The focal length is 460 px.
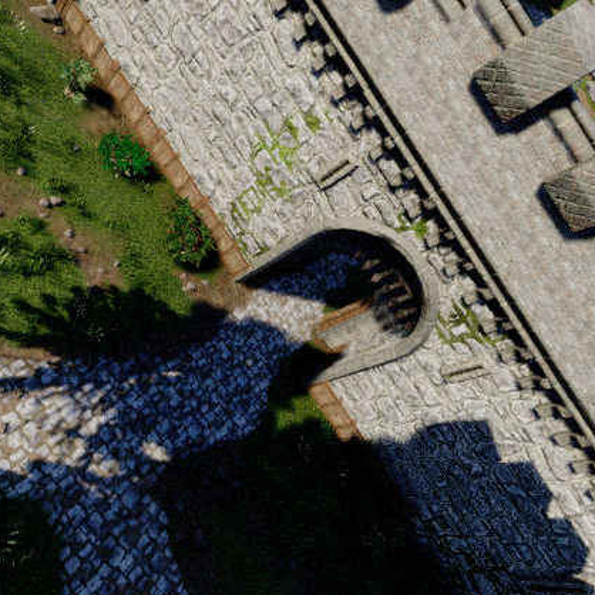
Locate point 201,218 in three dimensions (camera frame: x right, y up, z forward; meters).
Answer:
(-3.66, 2.99, 16.65)

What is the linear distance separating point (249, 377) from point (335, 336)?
5093mm

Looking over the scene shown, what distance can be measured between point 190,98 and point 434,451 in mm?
15172

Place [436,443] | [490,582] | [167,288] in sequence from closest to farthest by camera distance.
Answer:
1. [167,288]
2. [436,443]
3. [490,582]

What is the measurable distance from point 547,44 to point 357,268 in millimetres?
15052

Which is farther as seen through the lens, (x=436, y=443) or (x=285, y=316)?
(x=285, y=316)

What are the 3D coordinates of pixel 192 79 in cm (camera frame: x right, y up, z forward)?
(-361, 750, 1487)

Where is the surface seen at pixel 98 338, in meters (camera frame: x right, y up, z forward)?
(-5.84, -1.18, 12.74)

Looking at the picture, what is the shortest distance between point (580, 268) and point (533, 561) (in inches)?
442

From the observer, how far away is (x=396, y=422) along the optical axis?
687 inches

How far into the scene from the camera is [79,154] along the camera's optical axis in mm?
14416

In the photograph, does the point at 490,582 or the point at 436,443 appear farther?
the point at 490,582

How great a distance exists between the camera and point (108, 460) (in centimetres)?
1180

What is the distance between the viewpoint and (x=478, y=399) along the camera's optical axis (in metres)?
15.5

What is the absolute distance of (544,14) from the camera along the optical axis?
3619 centimetres

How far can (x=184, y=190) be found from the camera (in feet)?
55.5

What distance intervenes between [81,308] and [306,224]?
25.2 feet

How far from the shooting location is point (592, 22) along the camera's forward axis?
33.4 ft

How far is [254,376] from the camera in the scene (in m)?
16.7

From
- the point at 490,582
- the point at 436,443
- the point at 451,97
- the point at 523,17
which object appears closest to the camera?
the point at 523,17

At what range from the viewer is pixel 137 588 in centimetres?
1095

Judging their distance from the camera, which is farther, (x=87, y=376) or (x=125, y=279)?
(x=125, y=279)

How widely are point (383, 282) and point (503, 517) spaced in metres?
8.95
